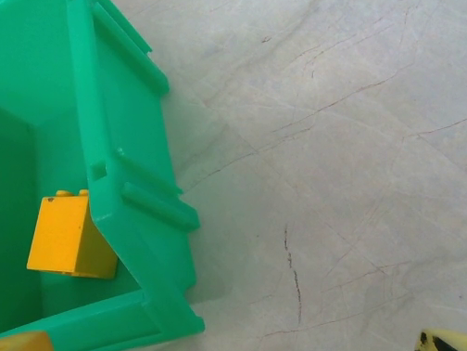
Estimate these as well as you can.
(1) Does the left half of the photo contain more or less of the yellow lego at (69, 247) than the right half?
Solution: More.
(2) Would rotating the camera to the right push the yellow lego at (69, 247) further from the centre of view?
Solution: Yes.
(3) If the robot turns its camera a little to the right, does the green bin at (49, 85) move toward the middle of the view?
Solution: No.
